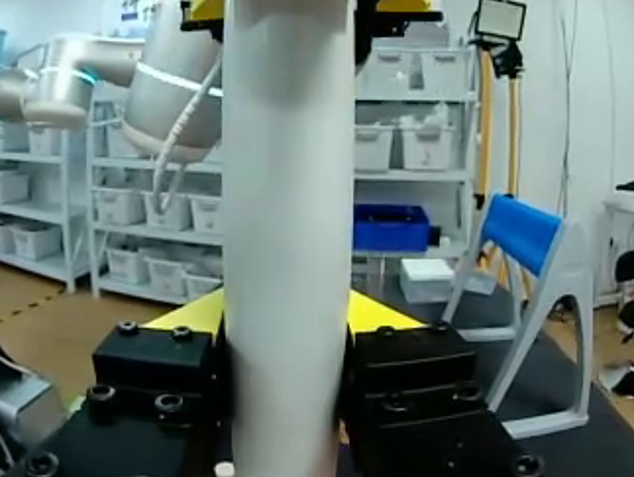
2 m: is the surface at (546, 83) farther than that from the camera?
yes

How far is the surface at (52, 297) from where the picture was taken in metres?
around 2.44 m

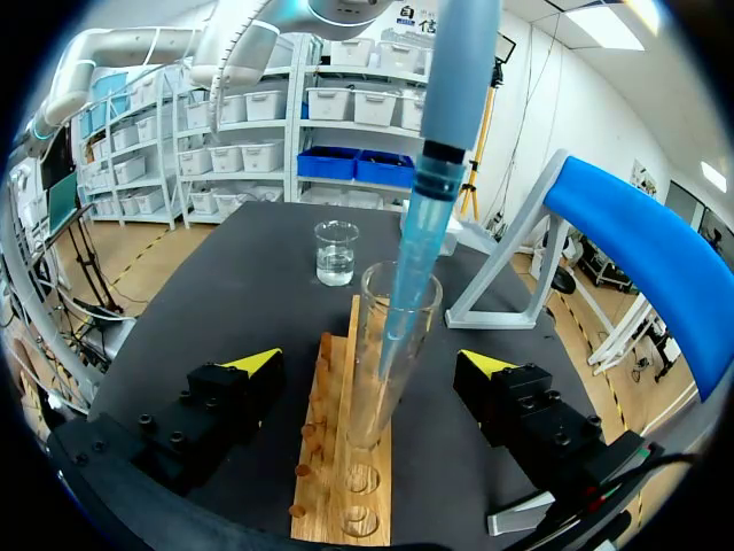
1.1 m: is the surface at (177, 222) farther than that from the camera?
yes

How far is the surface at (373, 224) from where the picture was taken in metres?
around 0.57 m

